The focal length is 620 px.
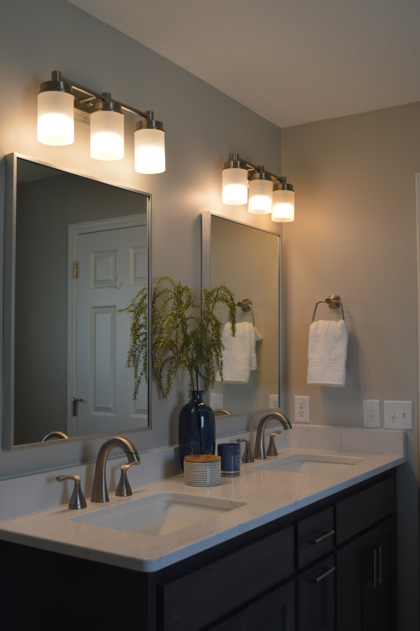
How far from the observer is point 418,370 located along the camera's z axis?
8.65ft

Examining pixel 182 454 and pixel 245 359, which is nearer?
pixel 182 454

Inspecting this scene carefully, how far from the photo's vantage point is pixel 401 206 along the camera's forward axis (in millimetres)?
2715

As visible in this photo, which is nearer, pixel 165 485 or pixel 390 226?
pixel 165 485

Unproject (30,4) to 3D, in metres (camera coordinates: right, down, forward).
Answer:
(-0.51, -0.88, 1.76)

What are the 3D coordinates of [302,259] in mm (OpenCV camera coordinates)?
(443, -268, 2975)

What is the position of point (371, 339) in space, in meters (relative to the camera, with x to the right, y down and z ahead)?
(0.72, 0.11, 2.76)

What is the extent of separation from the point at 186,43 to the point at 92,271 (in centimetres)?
91

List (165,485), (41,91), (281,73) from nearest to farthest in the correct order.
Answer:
(41,91) < (165,485) < (281,73)

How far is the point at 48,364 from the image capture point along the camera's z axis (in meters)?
1.75

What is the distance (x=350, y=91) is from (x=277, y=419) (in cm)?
140

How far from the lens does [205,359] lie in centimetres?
228

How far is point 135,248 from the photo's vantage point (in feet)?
6.83

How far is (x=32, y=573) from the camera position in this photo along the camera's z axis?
1509 mm

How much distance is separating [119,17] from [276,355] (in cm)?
158

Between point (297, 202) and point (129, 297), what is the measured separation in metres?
1.27

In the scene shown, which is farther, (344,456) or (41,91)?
(344,456)

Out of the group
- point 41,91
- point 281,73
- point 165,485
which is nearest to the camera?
point 41,91

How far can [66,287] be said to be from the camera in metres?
1.81

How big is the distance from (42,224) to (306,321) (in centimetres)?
154

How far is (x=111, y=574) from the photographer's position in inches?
53.9

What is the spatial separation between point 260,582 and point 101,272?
1.02 metres

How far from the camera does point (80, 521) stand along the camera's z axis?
65.1 inches
